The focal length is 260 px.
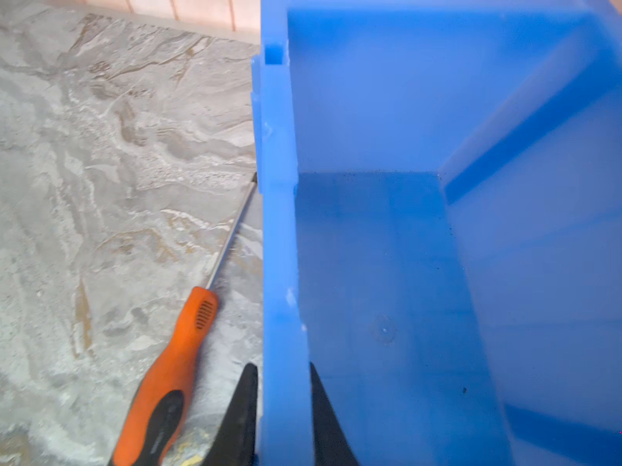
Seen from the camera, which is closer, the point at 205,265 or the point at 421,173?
the point at 205,265

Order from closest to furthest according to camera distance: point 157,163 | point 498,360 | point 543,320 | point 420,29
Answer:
1. point 420,29
2. point 543,320
3. point 498,360
4. point 157,163

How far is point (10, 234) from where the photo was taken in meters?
0.179

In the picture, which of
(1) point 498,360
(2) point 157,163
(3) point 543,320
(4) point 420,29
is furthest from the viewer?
(2) point 157,163

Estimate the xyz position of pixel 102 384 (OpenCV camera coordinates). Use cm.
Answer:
(-13.5, 9.2, 15.4)

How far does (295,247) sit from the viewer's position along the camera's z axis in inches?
2.65

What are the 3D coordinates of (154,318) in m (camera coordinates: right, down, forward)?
(-0.109, 0.055, 0.169)

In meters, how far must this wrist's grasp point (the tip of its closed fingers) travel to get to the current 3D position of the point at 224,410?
0.093

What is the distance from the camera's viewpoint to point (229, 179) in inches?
8.23

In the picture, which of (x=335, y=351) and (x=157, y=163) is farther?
(x=157, y=163)

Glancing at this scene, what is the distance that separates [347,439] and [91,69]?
0.358 m

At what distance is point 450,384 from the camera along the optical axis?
0.169 metres

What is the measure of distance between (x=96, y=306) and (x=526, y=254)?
269 millimetres

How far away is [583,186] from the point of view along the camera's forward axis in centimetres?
13.3

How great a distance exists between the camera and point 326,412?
7.2 cm

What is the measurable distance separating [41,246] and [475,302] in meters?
0.316

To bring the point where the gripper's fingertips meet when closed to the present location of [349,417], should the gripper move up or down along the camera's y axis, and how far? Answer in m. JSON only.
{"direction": "down", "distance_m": 0.050}

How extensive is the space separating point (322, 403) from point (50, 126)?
0.316 m

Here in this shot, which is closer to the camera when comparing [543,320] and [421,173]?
[543,320]

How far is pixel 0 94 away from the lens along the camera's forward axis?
0.730ft

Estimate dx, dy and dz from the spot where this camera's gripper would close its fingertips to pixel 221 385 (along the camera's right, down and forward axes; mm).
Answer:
(-45, 42, 67)

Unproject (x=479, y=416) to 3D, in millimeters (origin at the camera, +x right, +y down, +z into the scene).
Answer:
(95, 99, 166)

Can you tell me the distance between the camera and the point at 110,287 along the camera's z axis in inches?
6.80

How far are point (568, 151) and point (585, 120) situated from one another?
12 mm

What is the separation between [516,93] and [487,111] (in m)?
0.014

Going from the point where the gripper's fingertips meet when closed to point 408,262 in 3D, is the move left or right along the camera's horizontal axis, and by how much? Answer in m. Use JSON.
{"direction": "right", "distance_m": 0.079}

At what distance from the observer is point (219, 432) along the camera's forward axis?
0.205ft
